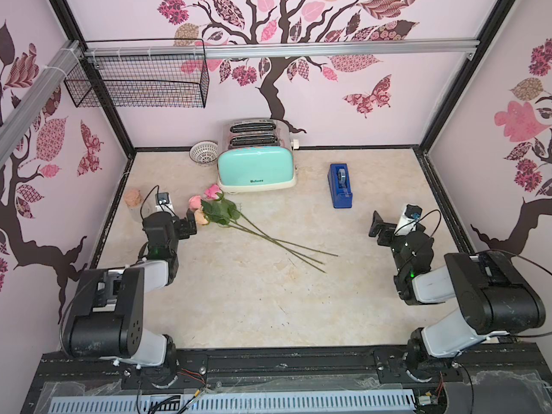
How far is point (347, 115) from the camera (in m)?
1.177
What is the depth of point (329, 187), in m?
1.108
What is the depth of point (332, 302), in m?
0.858
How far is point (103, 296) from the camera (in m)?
0.504
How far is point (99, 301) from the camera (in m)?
0.503
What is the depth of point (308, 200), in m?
1.082
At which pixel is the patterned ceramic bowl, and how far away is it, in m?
(203, 152), 1.193 m
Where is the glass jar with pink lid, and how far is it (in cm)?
(132, 195), 95.2 cm
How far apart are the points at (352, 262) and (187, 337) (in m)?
0.506
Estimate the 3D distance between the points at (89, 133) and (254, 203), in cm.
58.1
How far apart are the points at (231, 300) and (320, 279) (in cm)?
26.1
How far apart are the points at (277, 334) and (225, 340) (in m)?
0.136
